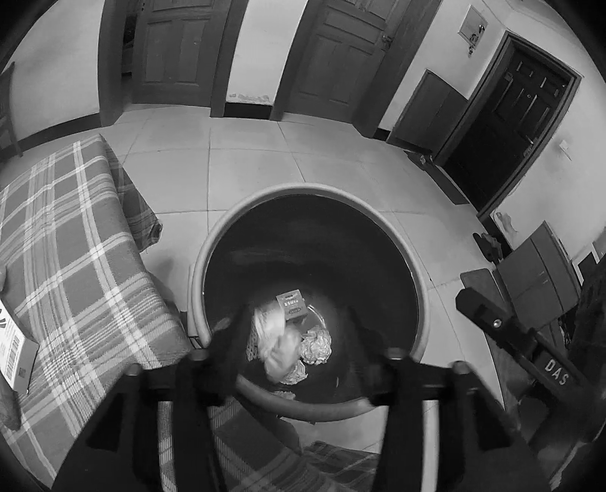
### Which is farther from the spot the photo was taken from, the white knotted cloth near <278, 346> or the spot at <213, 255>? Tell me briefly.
The farther one is the white knotted cloth near <278, 346>.

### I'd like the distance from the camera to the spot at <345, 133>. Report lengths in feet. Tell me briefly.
It's about 6.0 ft away.

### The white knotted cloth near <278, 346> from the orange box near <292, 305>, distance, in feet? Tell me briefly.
Around 0.3 ft, point to point.

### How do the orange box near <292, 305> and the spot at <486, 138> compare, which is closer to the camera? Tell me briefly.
The orange box near <292, 305> is nearer the lens.

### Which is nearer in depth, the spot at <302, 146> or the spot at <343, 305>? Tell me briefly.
The spot at <343, 305> is closer.

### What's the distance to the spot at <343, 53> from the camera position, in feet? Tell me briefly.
Around 4.5 ft.

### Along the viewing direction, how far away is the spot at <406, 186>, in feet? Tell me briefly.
The spot at <406, 186> sits about 5.1 ft away.

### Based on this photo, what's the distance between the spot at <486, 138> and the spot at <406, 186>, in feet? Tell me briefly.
They're about 4.4 ft apart.

